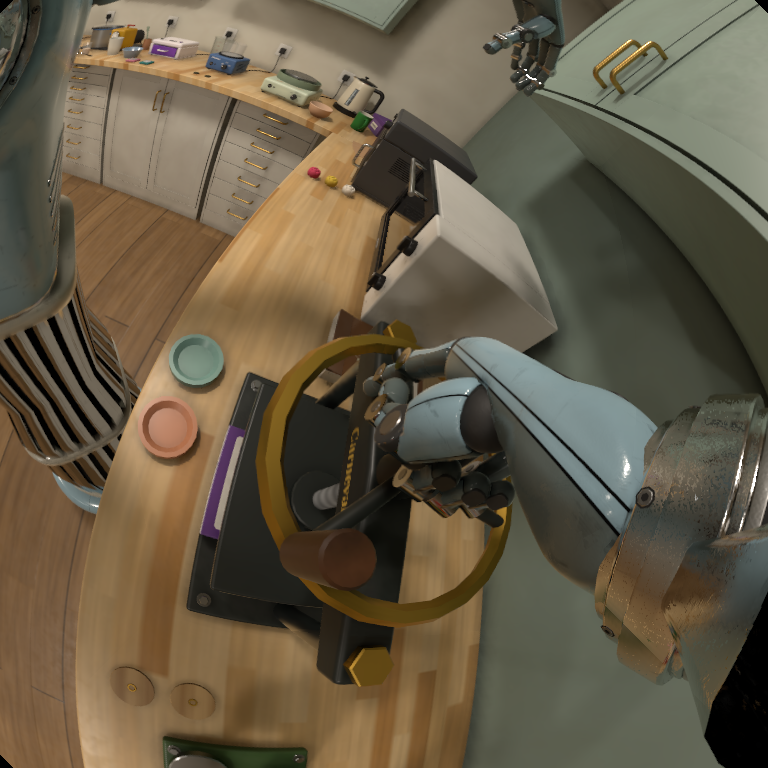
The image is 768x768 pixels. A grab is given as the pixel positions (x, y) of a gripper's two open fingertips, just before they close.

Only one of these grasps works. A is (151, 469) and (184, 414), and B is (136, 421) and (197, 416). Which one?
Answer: B

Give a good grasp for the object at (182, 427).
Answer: [[136, 423], [197, 415]]

